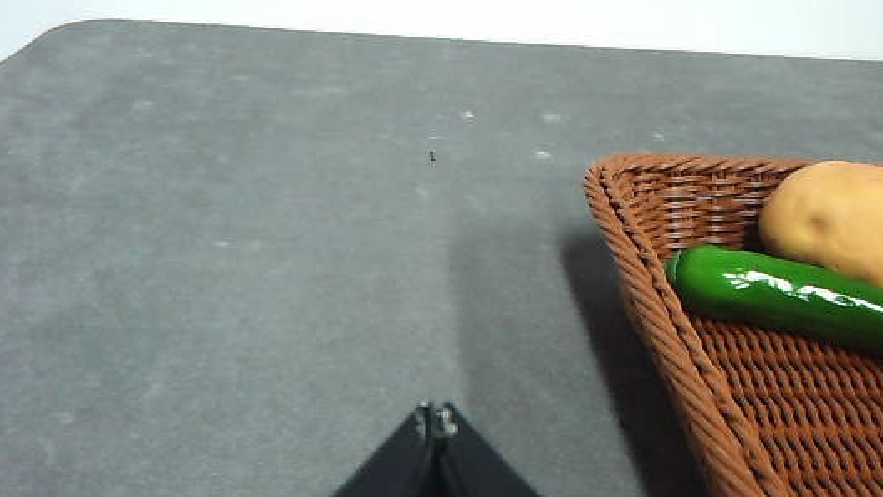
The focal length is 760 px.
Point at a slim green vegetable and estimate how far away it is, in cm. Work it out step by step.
Position in the image: (721, 283)
Edges: (809, 336), (828, 270)
Size in pixels = √((828 − 809)² + (336 − 270)²) = 69 px
Physical size ≈ 2.9 cm
Distance = focal length × physical size ÷ size in pixels = 760 × 2.9 ÷ 69 = 31.9 cm
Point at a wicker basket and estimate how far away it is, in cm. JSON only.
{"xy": [826, 449], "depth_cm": 28.2}
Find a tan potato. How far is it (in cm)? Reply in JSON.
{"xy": [860, 220], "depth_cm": 32.4}
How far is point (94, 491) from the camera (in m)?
0.259
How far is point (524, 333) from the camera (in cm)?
35.0
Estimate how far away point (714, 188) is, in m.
0.374
